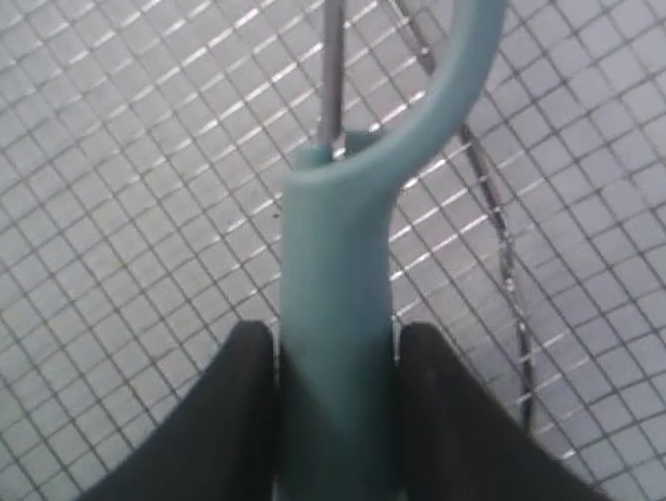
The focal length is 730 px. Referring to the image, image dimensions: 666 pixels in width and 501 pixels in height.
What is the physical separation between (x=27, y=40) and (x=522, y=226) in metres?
0.19

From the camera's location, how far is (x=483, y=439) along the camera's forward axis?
8.5 cm

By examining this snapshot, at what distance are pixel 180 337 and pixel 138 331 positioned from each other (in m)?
0.02

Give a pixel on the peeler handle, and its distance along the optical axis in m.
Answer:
[341,376], 0.103 m

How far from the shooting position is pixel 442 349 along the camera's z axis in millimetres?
107

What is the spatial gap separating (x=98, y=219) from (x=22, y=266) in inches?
1.34

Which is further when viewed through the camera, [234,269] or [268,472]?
[234,269]

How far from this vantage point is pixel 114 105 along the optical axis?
26.5cm

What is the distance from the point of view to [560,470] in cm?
7.7

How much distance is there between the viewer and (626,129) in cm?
24.7

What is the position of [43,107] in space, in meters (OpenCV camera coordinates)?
(-0.106, -0.053, 0.266)

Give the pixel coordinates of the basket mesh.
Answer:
(80, 154)

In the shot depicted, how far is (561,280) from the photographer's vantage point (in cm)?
25.4

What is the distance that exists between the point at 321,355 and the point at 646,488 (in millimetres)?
196

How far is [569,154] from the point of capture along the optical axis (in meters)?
0.25

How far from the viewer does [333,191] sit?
103mm

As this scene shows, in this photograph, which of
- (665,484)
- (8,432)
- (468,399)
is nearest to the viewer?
(468,399)

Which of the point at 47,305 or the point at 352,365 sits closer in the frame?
the point at 352,365

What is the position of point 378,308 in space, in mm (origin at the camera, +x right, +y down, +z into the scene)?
(7, 8, 106)
